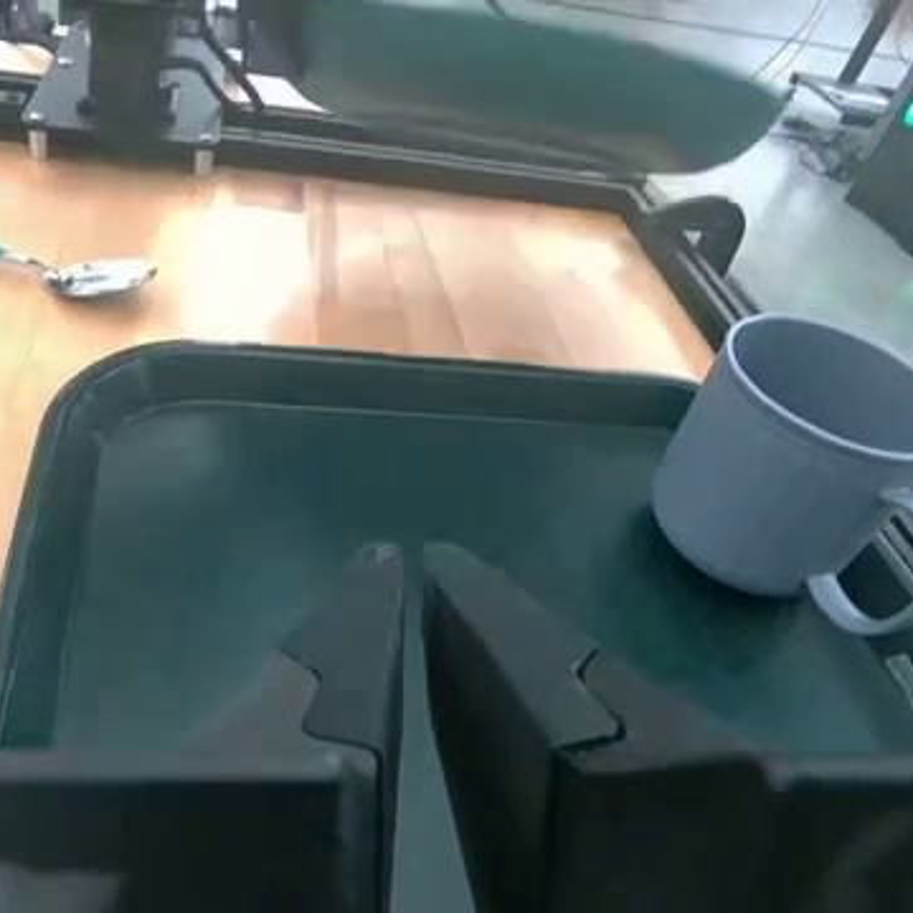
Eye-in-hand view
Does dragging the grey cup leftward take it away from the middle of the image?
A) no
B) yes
A) no
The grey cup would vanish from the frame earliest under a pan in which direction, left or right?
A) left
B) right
A) left
